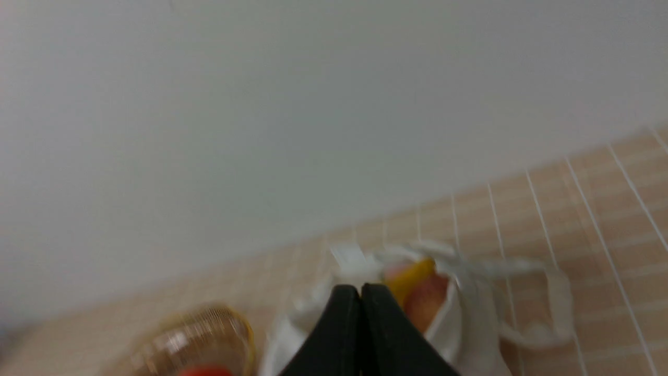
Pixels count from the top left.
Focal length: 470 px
Find the blurred bag. Give the pixel, then the depth in centimetres.
=> <469, 313>, 35.0 cm
